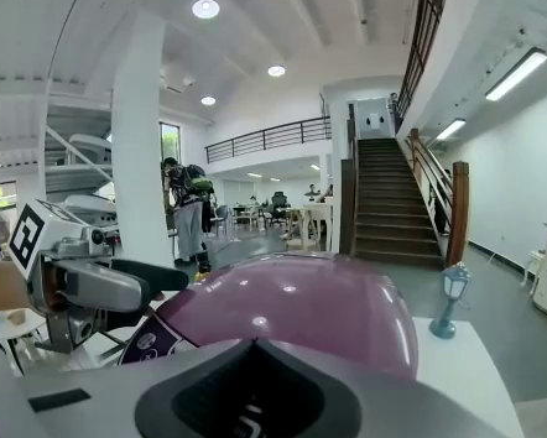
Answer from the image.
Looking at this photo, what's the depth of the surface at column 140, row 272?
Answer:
0.19 metres
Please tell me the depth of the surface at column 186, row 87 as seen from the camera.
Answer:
5.69 metres
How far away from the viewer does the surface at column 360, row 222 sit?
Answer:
2.94 metres
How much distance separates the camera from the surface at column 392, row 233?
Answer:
2.54 metres
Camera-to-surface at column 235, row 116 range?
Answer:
7.39 metres
